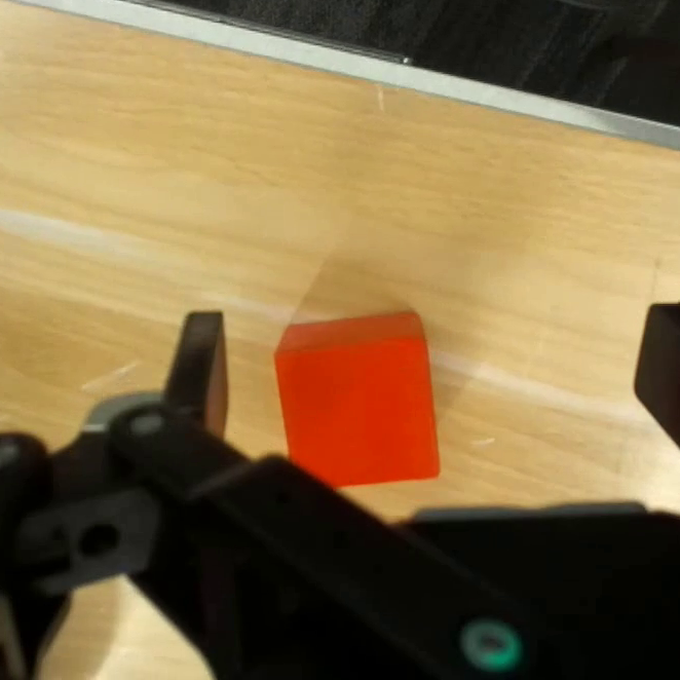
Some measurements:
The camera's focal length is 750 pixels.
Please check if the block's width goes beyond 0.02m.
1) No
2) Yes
2
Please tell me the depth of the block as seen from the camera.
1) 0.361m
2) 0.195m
2
